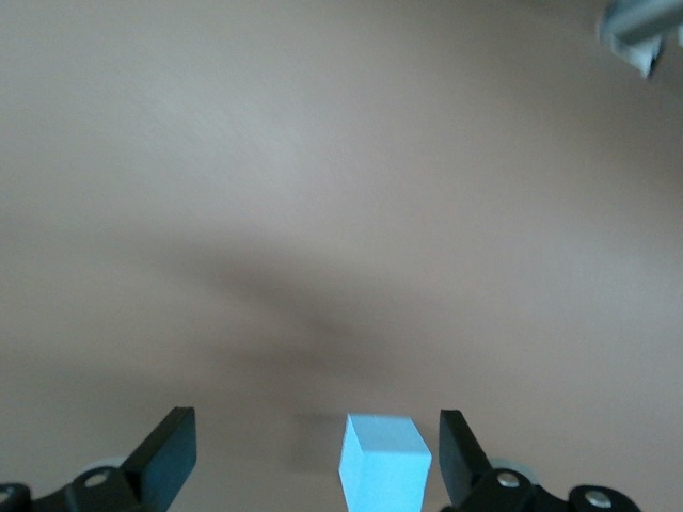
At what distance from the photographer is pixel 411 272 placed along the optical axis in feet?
1.211

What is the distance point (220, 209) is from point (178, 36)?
13.2cm

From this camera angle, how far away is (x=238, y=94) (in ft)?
1.057

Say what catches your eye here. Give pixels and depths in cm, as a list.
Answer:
- blue block [385,464]: 25.0 cm

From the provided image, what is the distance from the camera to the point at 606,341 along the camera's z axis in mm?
414

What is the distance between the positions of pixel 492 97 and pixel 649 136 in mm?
162

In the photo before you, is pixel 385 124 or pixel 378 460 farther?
pixel 385 124

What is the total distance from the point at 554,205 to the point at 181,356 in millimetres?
358

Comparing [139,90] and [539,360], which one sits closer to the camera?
[139,90]

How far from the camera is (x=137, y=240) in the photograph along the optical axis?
1.079ft

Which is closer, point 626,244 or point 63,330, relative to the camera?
point 63,330

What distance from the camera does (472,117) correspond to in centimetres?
35.3

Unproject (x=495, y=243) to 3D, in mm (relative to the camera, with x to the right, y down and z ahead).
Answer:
(137, -15, 376)

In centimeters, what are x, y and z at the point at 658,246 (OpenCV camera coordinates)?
(31.0, -1.4, 40.4)

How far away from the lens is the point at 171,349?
34.8 centimetres

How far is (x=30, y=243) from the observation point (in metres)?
0.317

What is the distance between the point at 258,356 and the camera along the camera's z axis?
0.361 m

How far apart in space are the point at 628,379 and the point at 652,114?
26.3cm
